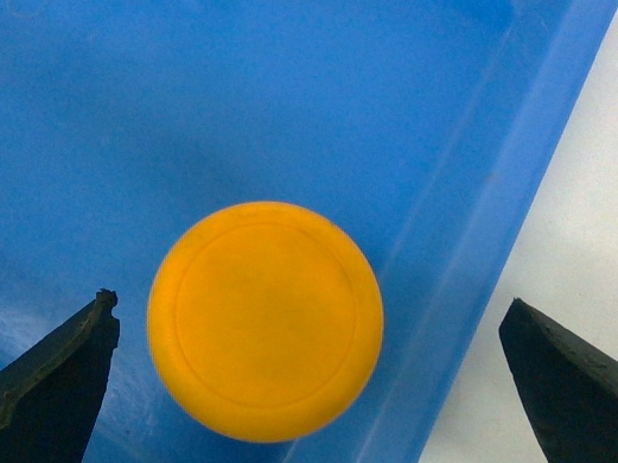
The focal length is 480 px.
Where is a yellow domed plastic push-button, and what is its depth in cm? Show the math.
Position in the image: (266, 315)
Edge pixels: (265, 202), (265, 442)
Span in the image = 442 - 202 = 240 px
Real span: about 3.9 cm
Depth = focal length * real span / span in the image = 480 * 3.9 / 240 = 7.8 cm
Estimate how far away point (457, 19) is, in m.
0.189
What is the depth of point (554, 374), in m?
0.085
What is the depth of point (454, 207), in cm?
14.0
